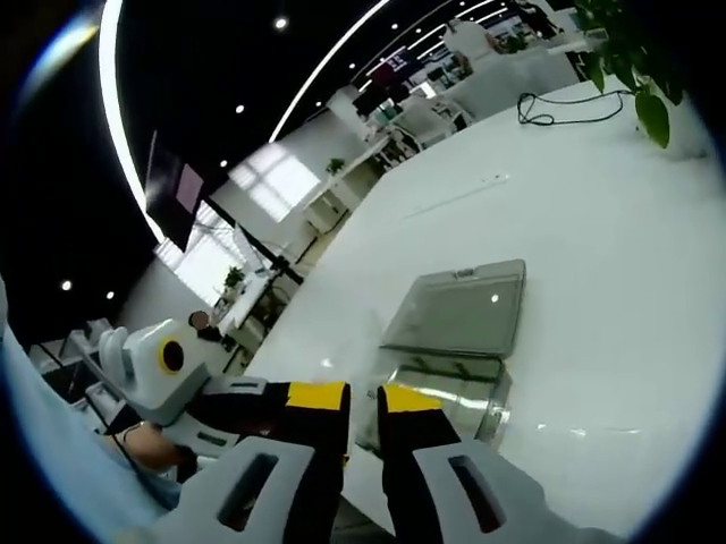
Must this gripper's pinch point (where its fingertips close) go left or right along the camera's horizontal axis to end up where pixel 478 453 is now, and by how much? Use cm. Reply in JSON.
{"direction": "right", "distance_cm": 3.0}

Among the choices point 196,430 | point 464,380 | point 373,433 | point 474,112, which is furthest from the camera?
point 474,112

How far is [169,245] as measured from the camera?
3.566 metres

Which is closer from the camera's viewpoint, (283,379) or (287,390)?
(287,390)

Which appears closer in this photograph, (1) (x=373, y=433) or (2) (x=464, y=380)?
(2) (x=464, y=380)

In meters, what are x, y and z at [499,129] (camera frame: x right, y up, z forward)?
(0.434, 0.471, 0.571)

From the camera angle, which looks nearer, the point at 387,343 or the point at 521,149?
the point at 387,343

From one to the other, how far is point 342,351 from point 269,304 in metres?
2.902

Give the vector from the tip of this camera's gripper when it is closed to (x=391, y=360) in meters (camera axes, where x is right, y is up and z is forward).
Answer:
(0.033, -0.050, 0.180)

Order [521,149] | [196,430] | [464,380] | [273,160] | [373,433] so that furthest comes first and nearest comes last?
1. [273,160]
2. [521,149]
3. [373,433]
4. [464,380]
5. [196,430]

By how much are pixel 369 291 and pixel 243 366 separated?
3.458 m

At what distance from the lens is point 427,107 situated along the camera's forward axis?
153.5 cm

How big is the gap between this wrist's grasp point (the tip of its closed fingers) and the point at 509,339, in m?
0.129

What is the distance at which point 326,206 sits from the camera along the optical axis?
479.0cm

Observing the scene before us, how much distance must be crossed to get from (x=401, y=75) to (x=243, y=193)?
12.891 ft

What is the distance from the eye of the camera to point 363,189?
12.310 ft

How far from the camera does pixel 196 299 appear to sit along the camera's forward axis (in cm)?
378.9

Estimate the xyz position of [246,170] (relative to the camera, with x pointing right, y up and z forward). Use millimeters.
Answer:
(-2565, 2334, 4446)

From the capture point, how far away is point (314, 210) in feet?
15.376

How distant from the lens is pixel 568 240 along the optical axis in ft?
0.692

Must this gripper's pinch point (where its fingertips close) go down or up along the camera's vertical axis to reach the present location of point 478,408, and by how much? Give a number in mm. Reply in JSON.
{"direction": "down", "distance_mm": 61}

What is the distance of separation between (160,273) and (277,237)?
8.634ft

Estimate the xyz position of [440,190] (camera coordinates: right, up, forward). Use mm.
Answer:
(198, 223, 571)

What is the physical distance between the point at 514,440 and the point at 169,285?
16.928 feet

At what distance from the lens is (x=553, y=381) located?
144mm

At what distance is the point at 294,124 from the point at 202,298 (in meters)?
4.561

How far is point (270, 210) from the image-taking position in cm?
469.4
